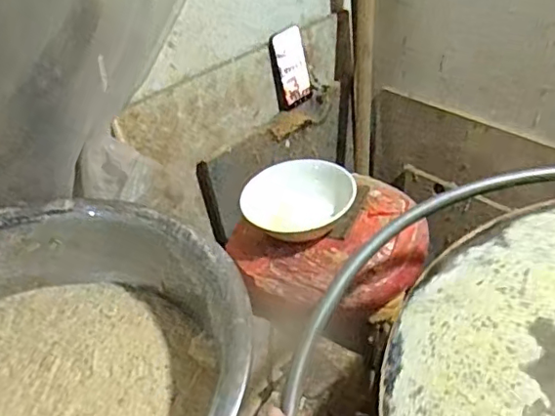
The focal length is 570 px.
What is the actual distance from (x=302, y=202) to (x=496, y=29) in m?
0.516

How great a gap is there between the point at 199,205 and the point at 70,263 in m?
0.320

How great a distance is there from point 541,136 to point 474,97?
0.519ft

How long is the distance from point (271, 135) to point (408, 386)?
2.512 feet

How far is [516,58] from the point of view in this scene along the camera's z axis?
1.062 m

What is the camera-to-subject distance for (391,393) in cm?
52.5

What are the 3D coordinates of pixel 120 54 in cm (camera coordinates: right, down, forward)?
(-24.3, -23.9, 89.9)

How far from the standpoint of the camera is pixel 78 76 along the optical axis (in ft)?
2.949

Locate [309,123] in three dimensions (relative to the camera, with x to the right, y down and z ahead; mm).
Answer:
(70, -186, 1261)

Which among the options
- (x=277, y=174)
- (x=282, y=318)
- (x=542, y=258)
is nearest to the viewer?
(x=542, y=258)

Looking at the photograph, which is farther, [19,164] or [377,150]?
[377,150]

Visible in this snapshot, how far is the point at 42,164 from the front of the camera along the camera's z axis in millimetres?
926

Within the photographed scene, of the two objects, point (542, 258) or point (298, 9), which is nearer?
point (542, 258)

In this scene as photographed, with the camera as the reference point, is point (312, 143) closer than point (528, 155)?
No

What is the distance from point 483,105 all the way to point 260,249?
57.2 centimetres

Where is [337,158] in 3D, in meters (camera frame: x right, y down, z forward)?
(0.146, -0.120, 1.385)

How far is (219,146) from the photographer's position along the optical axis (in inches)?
45.34

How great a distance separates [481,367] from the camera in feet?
1.750

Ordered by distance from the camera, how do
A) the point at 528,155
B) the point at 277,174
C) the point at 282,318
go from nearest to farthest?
the point at 282,318
the point at 277,174
the point at 528,155

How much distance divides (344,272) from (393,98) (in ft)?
2.362

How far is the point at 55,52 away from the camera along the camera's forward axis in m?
0.881

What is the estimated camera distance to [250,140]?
118.3 centimetres

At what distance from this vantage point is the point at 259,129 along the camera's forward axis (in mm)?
1192
